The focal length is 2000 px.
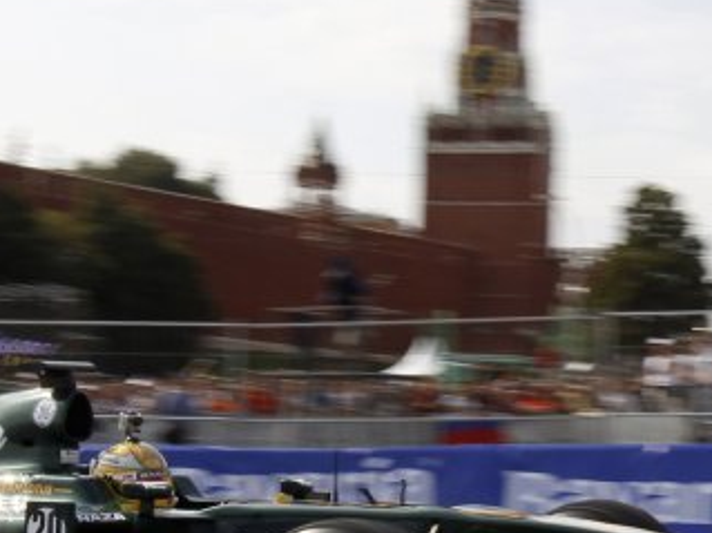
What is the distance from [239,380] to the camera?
18846mm

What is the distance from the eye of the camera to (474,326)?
60.4ft

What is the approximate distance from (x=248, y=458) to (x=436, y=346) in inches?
82.6

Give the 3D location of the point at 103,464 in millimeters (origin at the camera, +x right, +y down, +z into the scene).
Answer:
(-969, 769, 7860)

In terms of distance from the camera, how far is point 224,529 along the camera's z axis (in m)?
7.50

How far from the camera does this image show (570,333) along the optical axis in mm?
17479

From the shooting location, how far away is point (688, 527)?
16.2 meters

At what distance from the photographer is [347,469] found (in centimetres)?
1775

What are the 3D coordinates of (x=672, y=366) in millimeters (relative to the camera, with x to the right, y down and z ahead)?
(2695, 856, 16905)

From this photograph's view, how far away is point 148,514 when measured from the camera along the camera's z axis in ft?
25.0

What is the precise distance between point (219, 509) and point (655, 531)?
5.57 ft

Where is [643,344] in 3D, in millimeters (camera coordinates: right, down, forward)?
(2474, 673, 17097)

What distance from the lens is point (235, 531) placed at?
7484 mm

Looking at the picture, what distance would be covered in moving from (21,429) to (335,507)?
1.64 meters

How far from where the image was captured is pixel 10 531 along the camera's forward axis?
25.7ft

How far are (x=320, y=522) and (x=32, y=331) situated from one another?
44.3 ft

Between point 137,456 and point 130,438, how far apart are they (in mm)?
190
